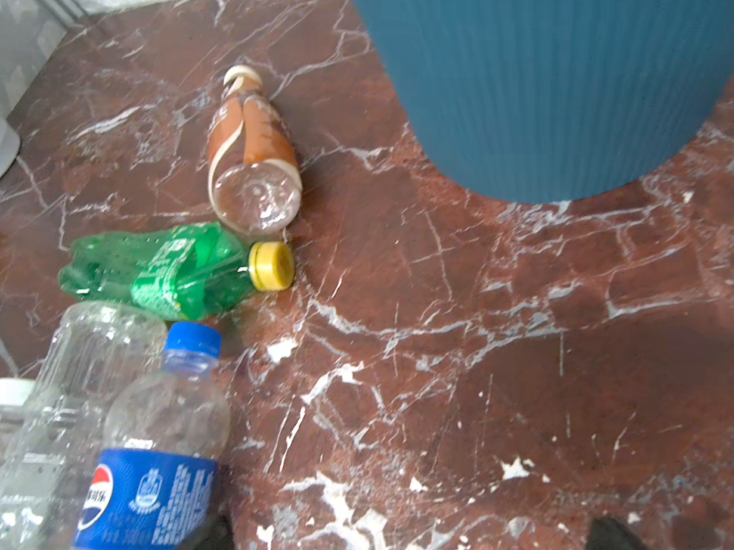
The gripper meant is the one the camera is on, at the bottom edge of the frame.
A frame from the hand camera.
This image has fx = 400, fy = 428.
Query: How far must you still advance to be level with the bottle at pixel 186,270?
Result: 0.180 metres
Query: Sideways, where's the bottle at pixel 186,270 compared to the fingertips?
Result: 0.136 metres left
